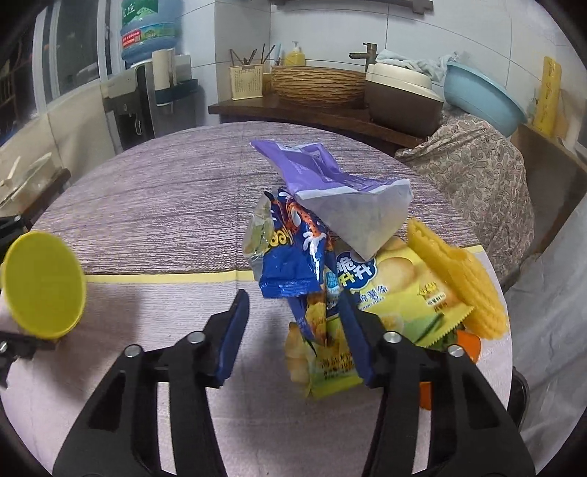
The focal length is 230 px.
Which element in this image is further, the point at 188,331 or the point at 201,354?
the point at 188,331

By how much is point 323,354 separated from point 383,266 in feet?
0.25

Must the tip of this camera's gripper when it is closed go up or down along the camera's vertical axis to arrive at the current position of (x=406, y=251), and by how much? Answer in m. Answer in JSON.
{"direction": "up", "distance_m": 0.026}

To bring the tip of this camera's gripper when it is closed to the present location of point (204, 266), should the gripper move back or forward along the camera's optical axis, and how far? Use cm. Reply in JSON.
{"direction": "forward", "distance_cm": 6.4}

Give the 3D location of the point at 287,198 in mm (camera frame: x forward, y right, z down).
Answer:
(129, -4, -23)

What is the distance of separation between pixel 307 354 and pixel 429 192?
297 millimetres

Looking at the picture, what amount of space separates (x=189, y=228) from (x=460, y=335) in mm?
268

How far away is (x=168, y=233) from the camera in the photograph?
8.76 inches

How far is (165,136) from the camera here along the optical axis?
17.82 inches

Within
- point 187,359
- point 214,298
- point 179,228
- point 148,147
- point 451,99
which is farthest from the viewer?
point 451,99

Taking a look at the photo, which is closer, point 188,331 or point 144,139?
point 188,331

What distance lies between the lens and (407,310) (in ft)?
0.40

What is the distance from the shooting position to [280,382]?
12.8 centimetres

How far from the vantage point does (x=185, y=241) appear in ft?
0.70

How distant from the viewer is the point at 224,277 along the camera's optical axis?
18.6cm

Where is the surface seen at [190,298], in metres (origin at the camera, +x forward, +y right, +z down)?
(0.169, -0.086, 0.051)

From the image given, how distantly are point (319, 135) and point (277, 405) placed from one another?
447 millimetres

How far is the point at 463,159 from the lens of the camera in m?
0.47

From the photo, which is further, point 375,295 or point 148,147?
point 148,147

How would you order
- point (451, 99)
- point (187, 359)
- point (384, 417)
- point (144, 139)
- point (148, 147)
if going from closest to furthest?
point (384, 417)
point (187, 359)
point (148, 147)
point (451, 99)
point (144, 139)

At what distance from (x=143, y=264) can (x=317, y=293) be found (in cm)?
18.1

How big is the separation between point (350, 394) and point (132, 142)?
1.18m

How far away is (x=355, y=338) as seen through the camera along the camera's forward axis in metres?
0.09

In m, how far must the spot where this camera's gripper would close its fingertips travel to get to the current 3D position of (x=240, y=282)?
0.07

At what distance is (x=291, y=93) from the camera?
646mm

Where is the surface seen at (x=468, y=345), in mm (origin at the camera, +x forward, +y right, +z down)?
(109, 122, 76)

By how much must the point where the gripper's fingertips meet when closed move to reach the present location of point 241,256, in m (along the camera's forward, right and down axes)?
(0.075, -0.050, -0.019)
